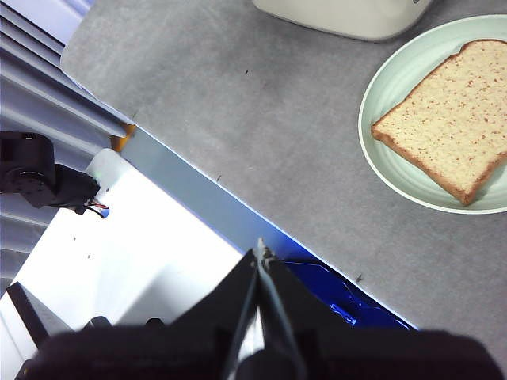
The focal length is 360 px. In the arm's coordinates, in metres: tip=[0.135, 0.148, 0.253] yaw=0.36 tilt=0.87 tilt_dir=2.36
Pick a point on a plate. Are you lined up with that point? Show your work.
Plate: pixel (380, 158)
Where the gripper would land if lowered vertically: (369, 308)
Gap right in the picture ≈ 0.029 m
Gap up in the picture ≈ 0.142 m
Picture right, in the arm's axes = (cos(yaw), sin(yaw)) = (cos(0.36), sin(0.36)) = (0.936, 0.352)
Picture up, in the arm's axes = (-sin(yaw), cos(yaw)) = (-0.352, 0.936)
Move = gap right × picture right + gap up × picture up = 0.029 × (0.936, 0.352) + 0.142 × (-0.352, 0.936) = (-0.023, 0.143) m
Goal = tip + move = (0.135, 0.148) + (-0.023, 0.143) = (0.112, 0.291) m
Distance to move = √((-0.023)² + 0.143²) = 0.145 m
Lined up (within 0.02 m)? 0.145 ≥ 0.02, so no
